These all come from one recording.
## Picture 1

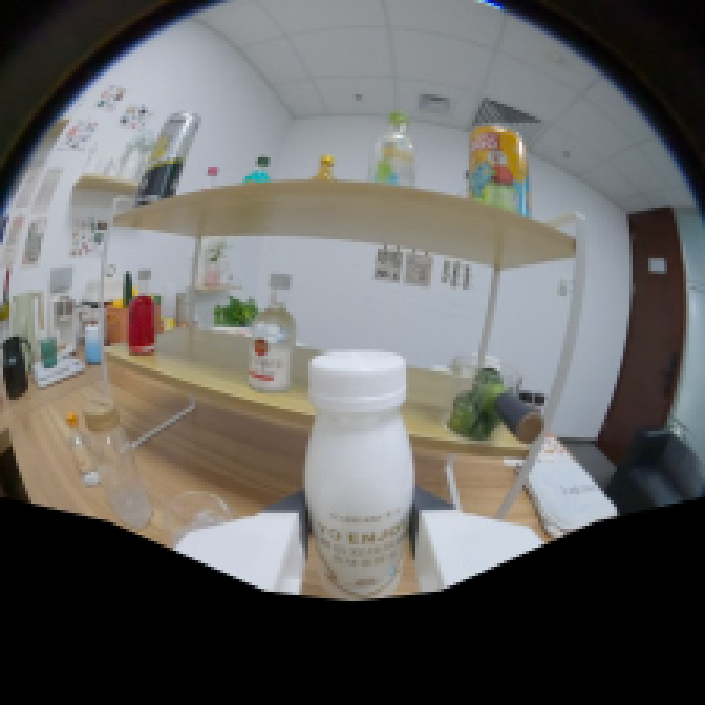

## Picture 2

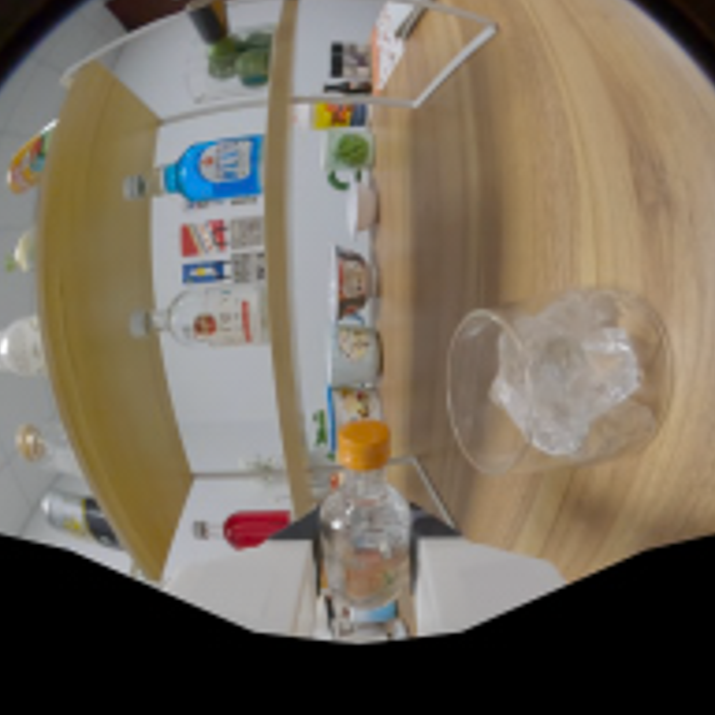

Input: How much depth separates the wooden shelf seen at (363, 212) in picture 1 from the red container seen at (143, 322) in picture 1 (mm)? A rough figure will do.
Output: Roughly 36 mm
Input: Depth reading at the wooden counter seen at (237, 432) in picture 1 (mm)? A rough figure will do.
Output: Roughly 423 mm
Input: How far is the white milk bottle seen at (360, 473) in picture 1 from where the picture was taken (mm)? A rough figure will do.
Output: Roughly 87 mm
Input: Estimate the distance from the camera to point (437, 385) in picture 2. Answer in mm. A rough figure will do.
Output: Roughly 358 mm
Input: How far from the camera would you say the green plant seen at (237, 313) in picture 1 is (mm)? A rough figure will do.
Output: Roughly 1410 mm
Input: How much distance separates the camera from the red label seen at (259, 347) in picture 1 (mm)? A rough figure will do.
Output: Roughly 213 mm
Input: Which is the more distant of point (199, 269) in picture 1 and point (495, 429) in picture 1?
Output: Point (199, 269) in picture 1
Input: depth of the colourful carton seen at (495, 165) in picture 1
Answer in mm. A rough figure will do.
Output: Roughly 150 mm
